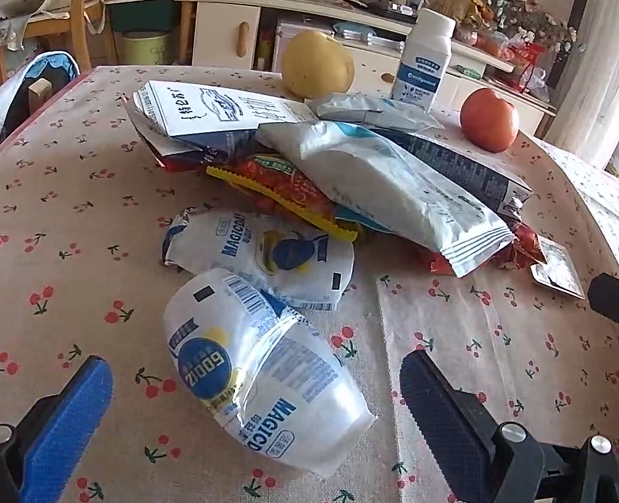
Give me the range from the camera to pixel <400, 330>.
185 millimeters, roughly.
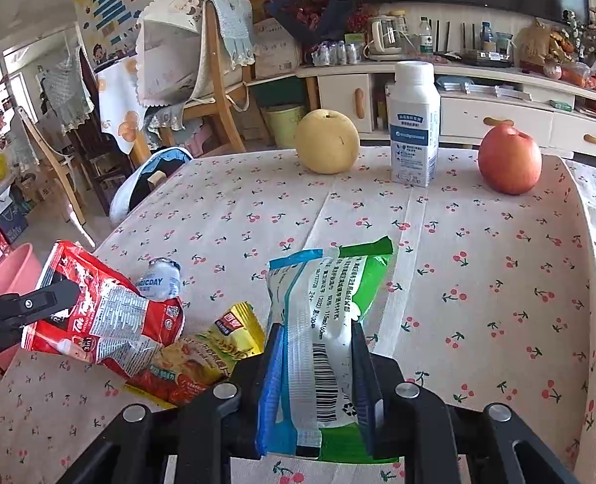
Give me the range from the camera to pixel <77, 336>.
159 millimeters, roughly.
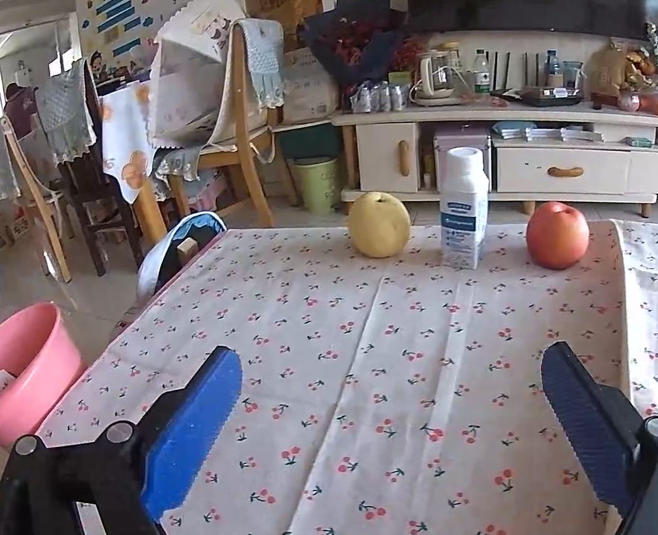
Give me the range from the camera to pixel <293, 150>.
1714 millimeters, roughly.
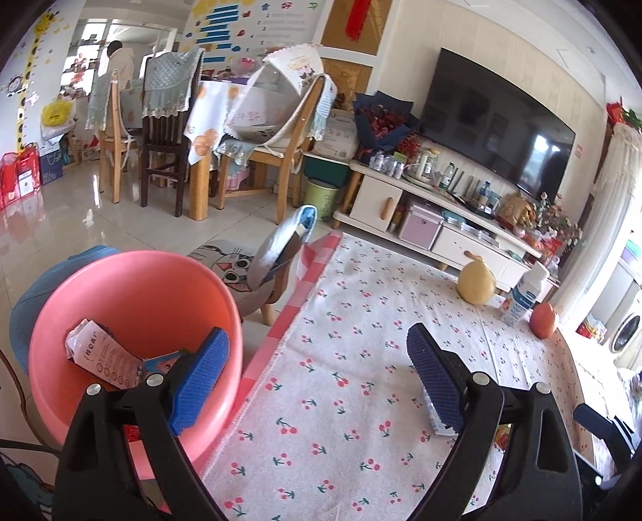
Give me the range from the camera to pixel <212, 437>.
113 millimeters, roughly.
